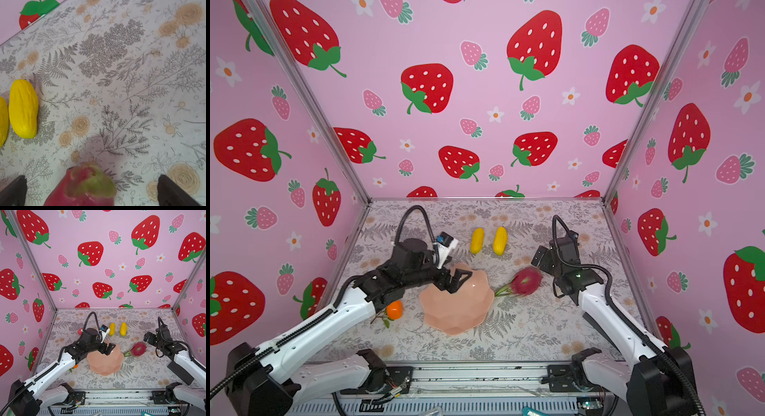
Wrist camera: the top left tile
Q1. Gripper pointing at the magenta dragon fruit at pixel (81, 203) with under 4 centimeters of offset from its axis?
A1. no

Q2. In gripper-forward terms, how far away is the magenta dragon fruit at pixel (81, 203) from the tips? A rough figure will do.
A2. roughly 3 centimeters

